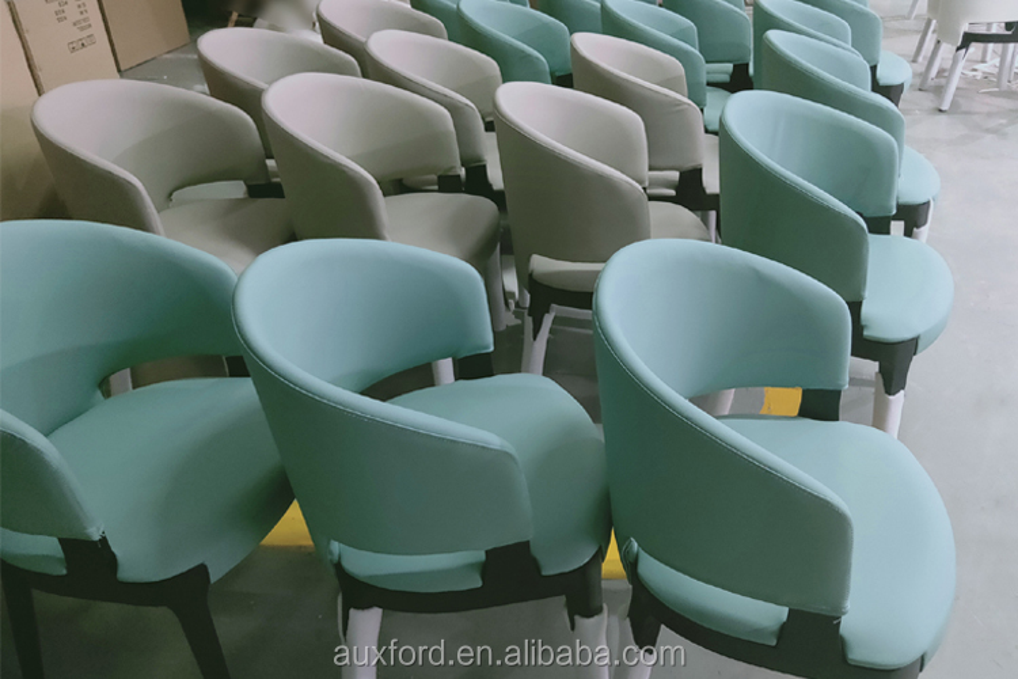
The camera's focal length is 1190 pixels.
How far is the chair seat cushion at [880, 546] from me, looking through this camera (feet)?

6.5ft.

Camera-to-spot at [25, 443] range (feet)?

6.1ft.

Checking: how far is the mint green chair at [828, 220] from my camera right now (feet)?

8.0ft.

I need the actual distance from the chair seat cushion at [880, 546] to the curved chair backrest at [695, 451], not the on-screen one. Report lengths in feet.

1.5ft.

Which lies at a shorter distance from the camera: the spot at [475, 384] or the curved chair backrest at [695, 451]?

The curved chair backrest at [695, 451].

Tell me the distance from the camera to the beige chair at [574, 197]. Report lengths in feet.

8.7ft.

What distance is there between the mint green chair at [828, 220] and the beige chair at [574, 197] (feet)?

1.8ft.

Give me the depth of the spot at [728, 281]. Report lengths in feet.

6.9ft.

